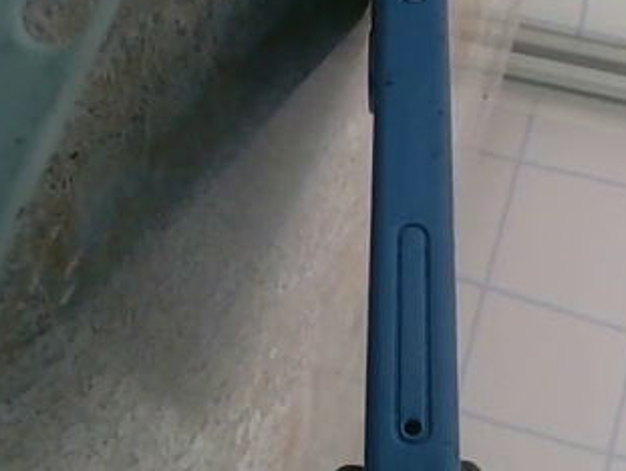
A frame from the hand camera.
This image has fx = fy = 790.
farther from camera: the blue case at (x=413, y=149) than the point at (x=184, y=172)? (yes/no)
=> No
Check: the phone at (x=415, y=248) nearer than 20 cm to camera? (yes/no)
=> Yes
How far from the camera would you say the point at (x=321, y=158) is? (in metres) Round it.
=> 0.16
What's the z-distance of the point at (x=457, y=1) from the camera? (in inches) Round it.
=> 10
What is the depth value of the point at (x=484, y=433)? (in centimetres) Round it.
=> 44
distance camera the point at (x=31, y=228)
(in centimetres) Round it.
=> 8
